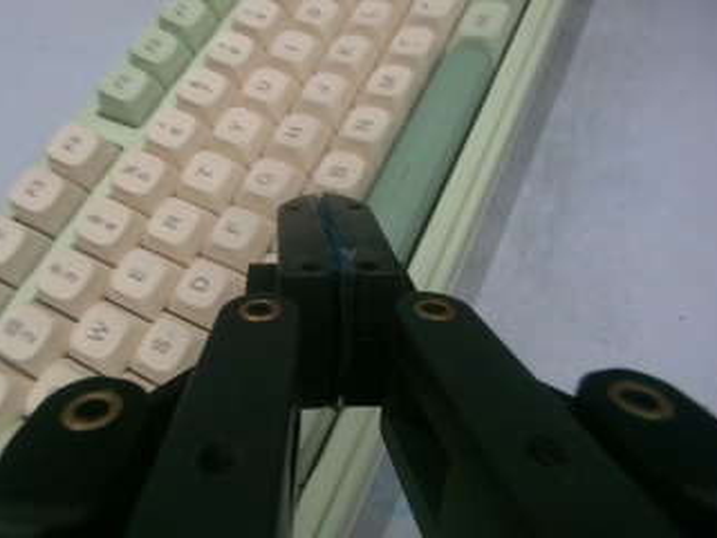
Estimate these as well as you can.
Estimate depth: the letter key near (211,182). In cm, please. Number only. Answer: 14.7
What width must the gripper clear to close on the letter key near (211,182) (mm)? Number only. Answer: 17
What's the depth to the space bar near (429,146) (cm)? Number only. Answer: 14.1
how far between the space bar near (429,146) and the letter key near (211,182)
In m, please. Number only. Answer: 0.065
